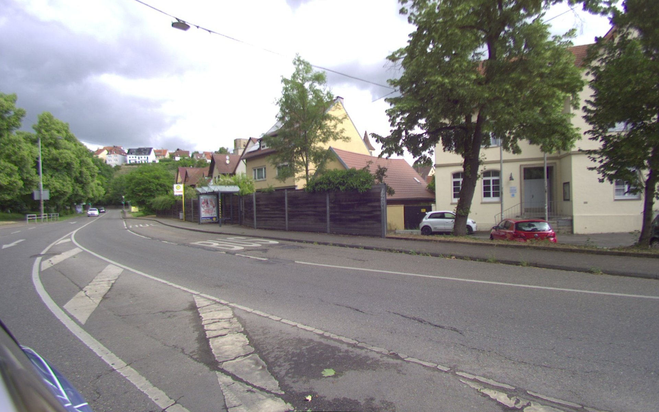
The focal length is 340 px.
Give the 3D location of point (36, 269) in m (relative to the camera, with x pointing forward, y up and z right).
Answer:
(8.83, -1.62, -7.42)

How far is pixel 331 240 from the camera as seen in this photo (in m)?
13.5

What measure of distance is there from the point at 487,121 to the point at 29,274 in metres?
13.5

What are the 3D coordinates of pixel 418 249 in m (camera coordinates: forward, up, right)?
(10.13, -1.28, 2.79)

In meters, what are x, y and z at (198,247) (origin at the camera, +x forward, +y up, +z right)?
(13.94, -1.68, -5.12)

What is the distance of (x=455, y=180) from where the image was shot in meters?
24.6

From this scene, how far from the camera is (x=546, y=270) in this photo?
24.1 feet

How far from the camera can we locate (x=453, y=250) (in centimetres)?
976

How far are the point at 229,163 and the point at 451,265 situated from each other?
176 ft

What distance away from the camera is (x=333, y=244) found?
12.4 m

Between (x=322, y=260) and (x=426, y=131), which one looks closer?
(x=322, y=260)

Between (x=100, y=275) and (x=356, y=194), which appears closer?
(x=100, y=275)

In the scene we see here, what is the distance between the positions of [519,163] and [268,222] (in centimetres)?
1697

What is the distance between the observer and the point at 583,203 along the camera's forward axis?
1945 cm

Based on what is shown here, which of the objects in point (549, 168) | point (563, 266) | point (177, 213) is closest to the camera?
point (563, 266)

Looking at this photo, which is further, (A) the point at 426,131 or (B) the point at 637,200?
(B) the point at 637,200

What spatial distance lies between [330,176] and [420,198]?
19.3m

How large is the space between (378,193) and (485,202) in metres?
13.7

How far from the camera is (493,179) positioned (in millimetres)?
23679

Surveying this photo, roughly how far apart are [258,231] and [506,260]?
13047 millimetres

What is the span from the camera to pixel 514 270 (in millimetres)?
7500

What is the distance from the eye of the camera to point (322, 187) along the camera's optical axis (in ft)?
50.3

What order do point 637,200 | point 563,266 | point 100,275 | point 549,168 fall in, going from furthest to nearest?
1. point 549,168
2. point 637,200
3. point 100,275
4. point 563,266
